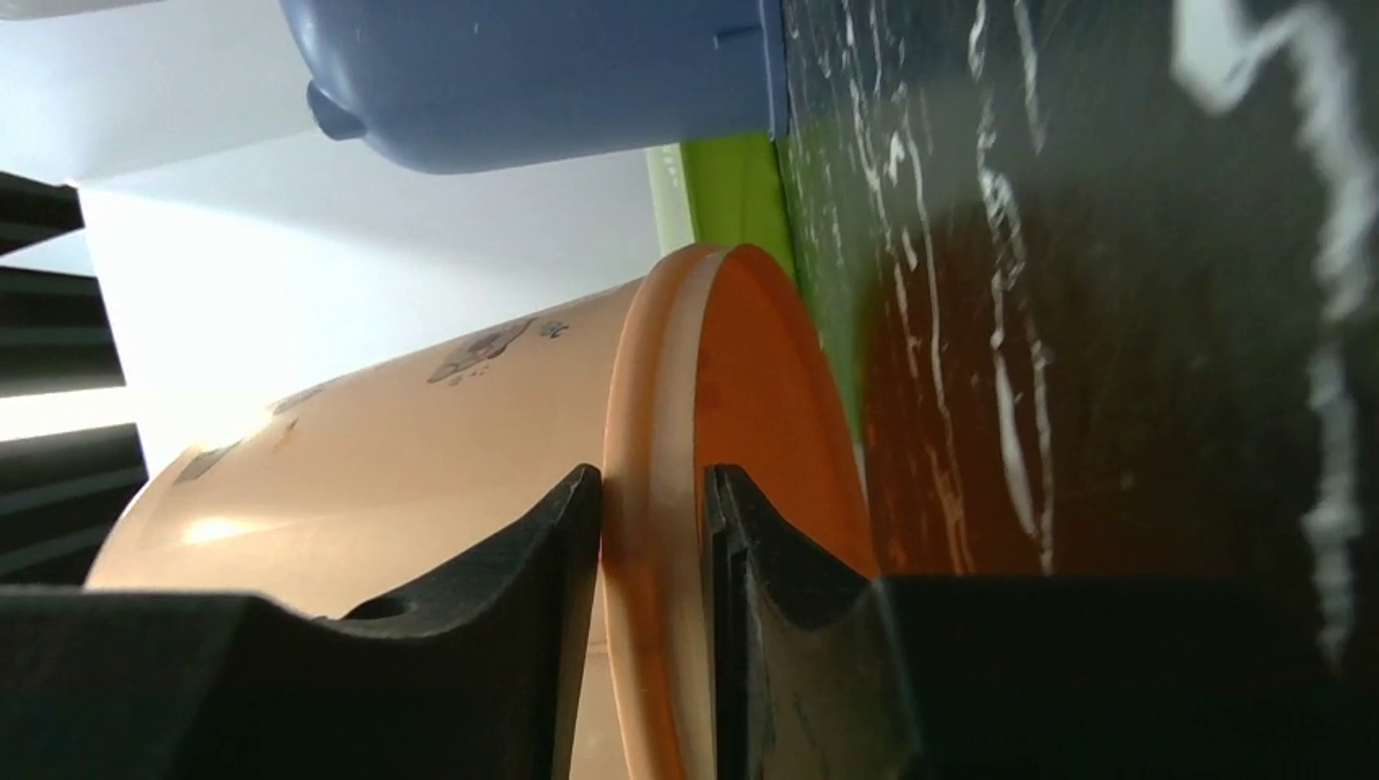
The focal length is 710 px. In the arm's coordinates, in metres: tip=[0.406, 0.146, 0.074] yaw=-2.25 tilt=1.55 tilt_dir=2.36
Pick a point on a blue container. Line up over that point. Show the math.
Blue container: at (475, 85)
Spot straight below the gripper: (651, 478)
Offset right in the picture ≈ 0.008 m (measured parallel to the ground, though from here the point appears left of the landing spot)
Offset up in the picture ≈ -0.303 m (measured parallel to the ground, though from here the point appears above the landing spot)
Picture right, in the arm's axes = (cos(yaw), sin(yaw)) = (cos(-2.25), sin(-2.25)) = (-0.628, -0.778)
Picture up, in the arm's axes = (-sin(yaw), cos(yaw)) = (0.778, -0.628)
Move = offset right * picture right + offset up * picture up = 0.008 * (-0.628, -0.778) + (-0.303) * (0.778, -0.628) = (-0.241, 0.184) m
New position = tip + move = (0.406, 0.146) + (-0.241, 0.184) = (0.165, 0.330) m
Distance to move = sqrt((-0.241)^2 + 0.184^2) = 0.303 m
Lined up before the move (within 0.02 m)? 0.303 >= 0.02, so no
